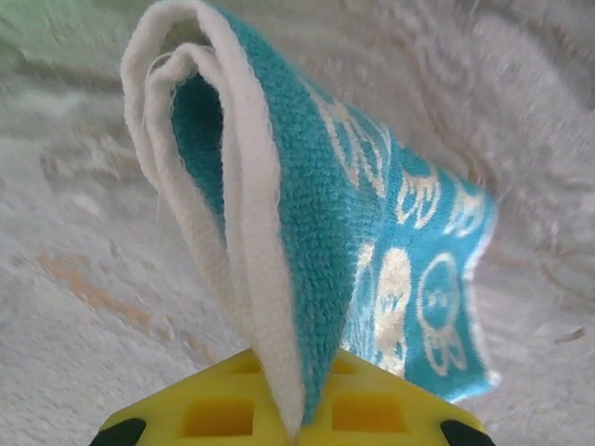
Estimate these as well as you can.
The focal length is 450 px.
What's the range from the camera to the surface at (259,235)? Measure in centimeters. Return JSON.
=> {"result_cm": 6.6}
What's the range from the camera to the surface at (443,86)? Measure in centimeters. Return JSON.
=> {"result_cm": 30.1}
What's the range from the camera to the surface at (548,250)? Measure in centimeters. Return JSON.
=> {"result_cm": 30.3}
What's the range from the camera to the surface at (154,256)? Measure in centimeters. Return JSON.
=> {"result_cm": 26.1}
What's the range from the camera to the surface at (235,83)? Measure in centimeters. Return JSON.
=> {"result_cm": 6.6}
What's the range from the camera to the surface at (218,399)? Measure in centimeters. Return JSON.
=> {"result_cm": 7.2}
